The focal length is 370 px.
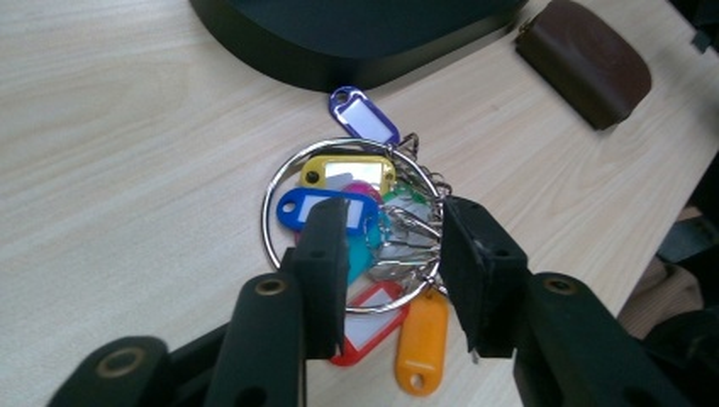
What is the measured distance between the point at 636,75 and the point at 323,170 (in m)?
0.282

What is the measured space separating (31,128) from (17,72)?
28 millimetres

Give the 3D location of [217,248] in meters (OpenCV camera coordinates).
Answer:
(-0.061, 0.019, 0.159)

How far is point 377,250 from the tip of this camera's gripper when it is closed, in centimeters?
5.8

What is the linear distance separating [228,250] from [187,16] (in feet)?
0.432

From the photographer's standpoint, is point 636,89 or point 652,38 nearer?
point 636,89

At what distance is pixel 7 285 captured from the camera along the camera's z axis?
0.129 meters

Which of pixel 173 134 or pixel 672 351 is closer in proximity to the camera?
pixel 173 134

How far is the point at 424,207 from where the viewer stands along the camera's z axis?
0.194 meters

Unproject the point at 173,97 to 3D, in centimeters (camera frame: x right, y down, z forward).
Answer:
(-9.0, -5.1, 17.7)

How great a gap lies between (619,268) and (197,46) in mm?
292

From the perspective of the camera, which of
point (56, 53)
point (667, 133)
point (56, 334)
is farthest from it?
point (667, 133)

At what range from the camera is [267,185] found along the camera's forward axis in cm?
17.8

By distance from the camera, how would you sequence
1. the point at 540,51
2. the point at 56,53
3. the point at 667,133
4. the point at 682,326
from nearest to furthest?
the point at 56,53, the point at 540,51, the point at 682,326, the point at 667,133

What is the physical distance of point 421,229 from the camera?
0.183 m

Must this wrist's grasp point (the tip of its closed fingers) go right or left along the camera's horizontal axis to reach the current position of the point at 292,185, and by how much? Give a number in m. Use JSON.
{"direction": "left", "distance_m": 0.043}

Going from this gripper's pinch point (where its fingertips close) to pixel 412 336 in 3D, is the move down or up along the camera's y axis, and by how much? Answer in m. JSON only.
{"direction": "down", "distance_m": 0.054}

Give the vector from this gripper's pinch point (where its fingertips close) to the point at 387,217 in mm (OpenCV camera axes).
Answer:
(4, -1, 65)

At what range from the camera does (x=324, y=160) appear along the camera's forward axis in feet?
0.587

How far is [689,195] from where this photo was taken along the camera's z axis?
306 millimetres

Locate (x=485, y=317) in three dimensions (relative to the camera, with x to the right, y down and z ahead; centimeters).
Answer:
(2.6, 2.4, 7.7)

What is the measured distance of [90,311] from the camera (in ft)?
0.443

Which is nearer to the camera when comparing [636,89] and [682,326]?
[636,89]

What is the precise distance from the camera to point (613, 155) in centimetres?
28.9

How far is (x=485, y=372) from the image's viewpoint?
0.599 feet

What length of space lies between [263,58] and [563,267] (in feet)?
0.698

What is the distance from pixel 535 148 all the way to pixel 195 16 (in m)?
0.230
